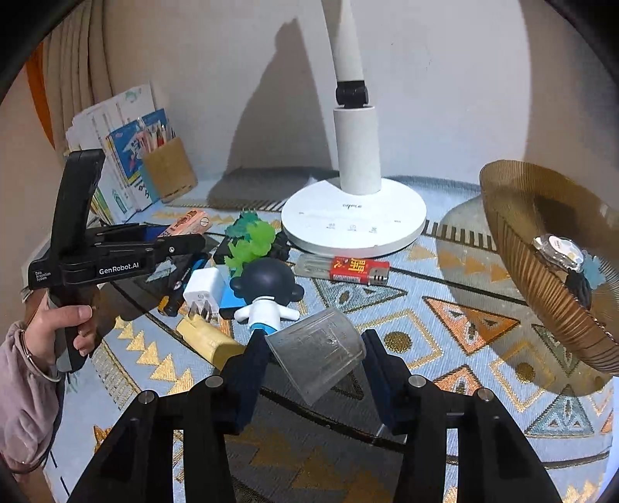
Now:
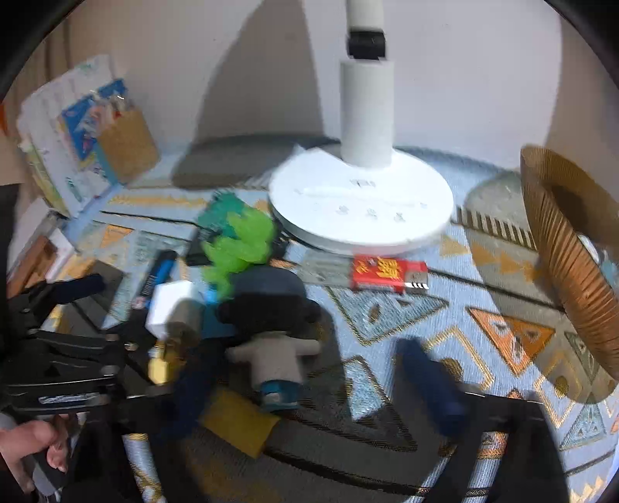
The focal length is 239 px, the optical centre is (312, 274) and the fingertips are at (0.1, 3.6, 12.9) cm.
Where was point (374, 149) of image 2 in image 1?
[365, 179]
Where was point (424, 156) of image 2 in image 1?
[414, 183]
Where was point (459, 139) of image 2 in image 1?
[445, 164]
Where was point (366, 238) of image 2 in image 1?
[347, 245]
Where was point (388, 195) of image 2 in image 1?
[370, 215]
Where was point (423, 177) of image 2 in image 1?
[404, 199]
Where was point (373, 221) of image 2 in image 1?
[353, 233]
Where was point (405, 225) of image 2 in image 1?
[375, 235]
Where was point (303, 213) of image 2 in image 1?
[302, 227]
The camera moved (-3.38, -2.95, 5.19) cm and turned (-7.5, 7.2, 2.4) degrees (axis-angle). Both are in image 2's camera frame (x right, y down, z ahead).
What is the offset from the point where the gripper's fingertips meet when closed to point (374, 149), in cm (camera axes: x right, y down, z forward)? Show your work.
In image 1: (365, 179)
Lens distortion: too large to triangulate
Depth: about 18.6 cm
Right of the camera: about 5.5 cm
Down from the camera: about -11.0 cm
From the fingertips = (right, down, depth) - fingertips = (5.5, -11.0, 18.6) - (0.1, 3.6, 12.9) = (5.4, -14.6, 5.7) cm
Between the fingers? no
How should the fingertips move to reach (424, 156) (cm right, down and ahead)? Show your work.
In image 1: (414, 183)
Lens distortion: too large to triangulate
Depth: about 23.2 cm
Right of the camera: about 13.1 cm
Down from the camera: about -13.7 cm
From the fingertips = (right, down, depth) - fingertips = (13.1, -13.7, 23.2) - (0.1, 3.6, 12.9) = (13.0, -17.3, 10.3) cm
Between the fingers? no
